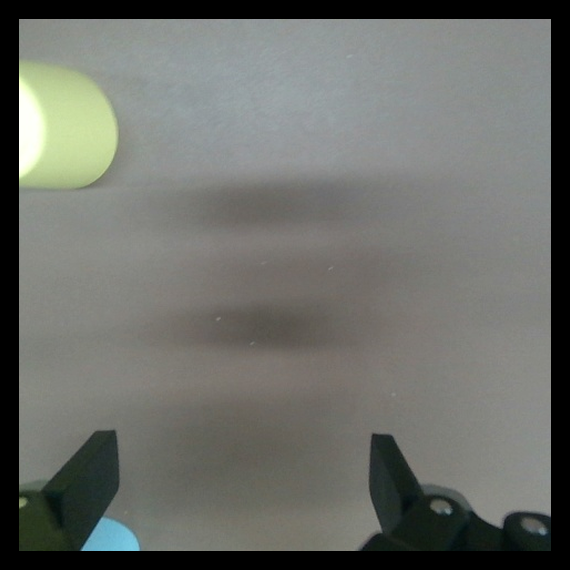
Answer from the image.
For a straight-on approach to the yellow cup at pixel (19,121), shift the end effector 10.9 centimeters left and 13.2 centimeters up.
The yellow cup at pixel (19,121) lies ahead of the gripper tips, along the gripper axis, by 5.1 centimeters.
